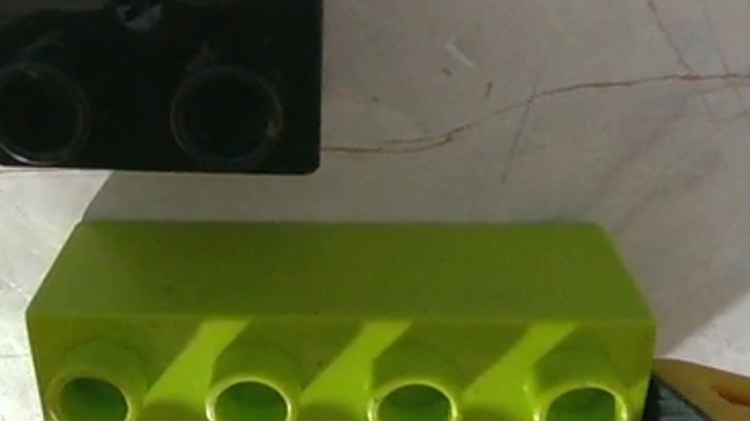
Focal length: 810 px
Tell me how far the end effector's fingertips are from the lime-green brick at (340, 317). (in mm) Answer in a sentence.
The gap between the jaw tips and the lime-green brick at (340, 317) is about 19 millimeters.
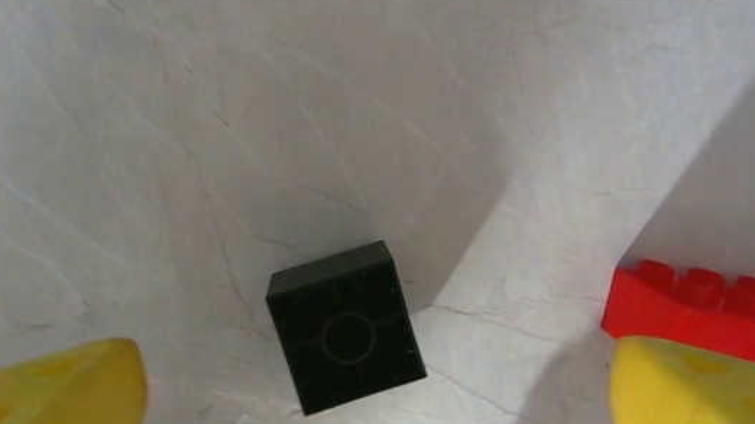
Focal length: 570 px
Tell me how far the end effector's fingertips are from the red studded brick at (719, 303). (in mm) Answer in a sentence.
The gap between the jaw tips and the red studded brick at (719, 303) is about 102 millimeters.
